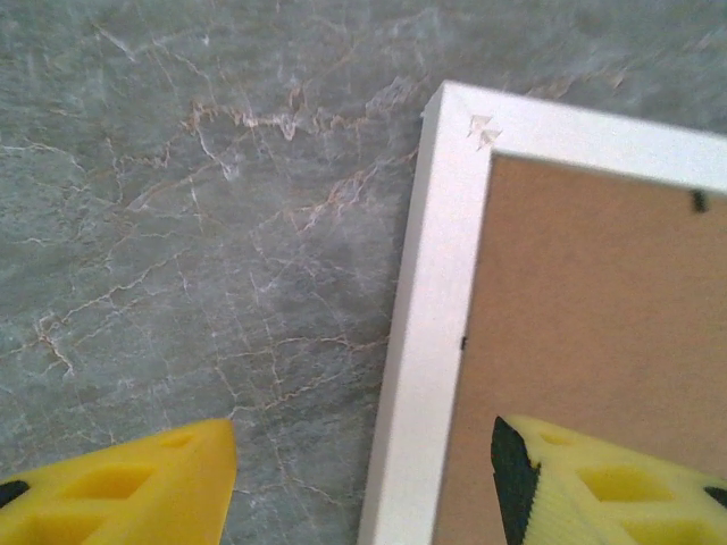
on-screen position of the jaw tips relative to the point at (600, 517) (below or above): Above
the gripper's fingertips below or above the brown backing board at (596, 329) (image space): Below
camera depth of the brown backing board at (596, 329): 156 millimetres
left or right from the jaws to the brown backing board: Right
